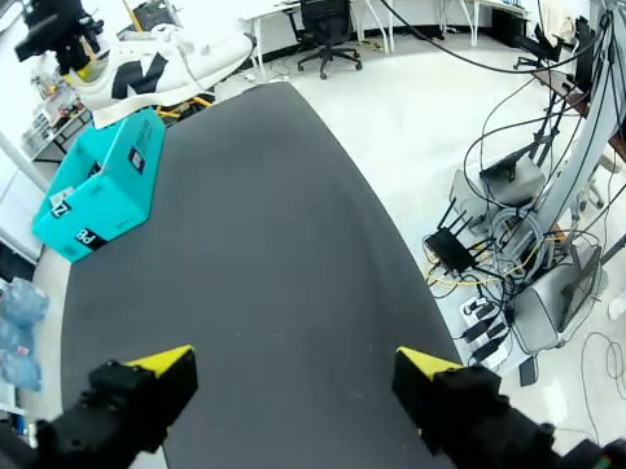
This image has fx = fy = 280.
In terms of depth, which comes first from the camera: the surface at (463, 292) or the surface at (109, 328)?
the surface at (109, 328)
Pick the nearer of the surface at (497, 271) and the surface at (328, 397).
the surface at (328, 397)
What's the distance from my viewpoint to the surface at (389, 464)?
21.3 centimetres
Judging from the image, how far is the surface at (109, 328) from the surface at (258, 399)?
31.7 centimetres
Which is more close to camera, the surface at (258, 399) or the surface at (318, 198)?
the surface at (258, 399)
